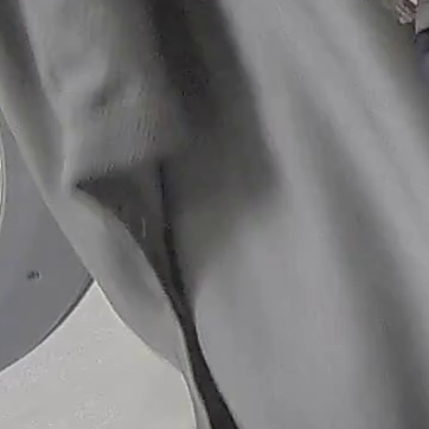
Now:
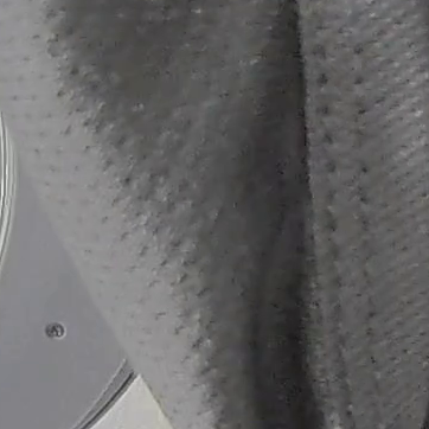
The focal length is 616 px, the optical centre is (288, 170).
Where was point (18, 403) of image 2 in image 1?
[8, 323]
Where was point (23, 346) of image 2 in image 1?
[11, 287]
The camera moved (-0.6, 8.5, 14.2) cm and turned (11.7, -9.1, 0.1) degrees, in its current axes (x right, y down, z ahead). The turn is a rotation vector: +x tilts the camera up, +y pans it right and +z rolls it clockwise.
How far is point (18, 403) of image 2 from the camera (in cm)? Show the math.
Match in image 1: (8, 323)
Lens distortion: too large to triangulate
Depth by eye ≈ 27.6 cm
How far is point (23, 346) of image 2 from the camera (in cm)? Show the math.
Match in image 1: (11, 287)
Lens distortion: too large to triangulate
Depth by eye ≈ 26.7 cm
